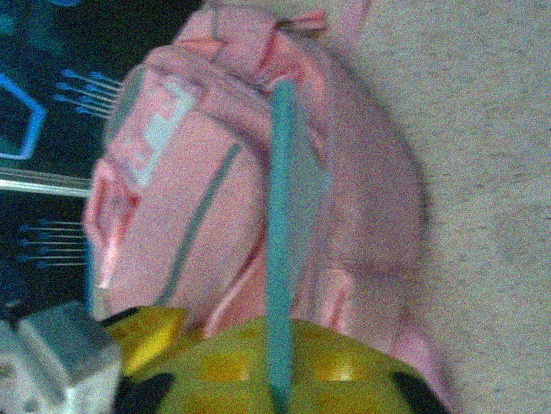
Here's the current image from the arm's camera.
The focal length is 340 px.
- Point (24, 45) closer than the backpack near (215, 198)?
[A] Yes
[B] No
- B
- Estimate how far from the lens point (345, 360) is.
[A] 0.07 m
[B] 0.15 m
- A
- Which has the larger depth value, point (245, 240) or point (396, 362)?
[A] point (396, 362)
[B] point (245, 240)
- B
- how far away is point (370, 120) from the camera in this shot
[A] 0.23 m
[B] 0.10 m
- A
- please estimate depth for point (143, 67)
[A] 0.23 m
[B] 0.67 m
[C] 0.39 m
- C
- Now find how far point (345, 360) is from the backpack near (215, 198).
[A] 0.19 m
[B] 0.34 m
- A
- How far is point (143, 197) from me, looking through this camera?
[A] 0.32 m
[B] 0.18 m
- A
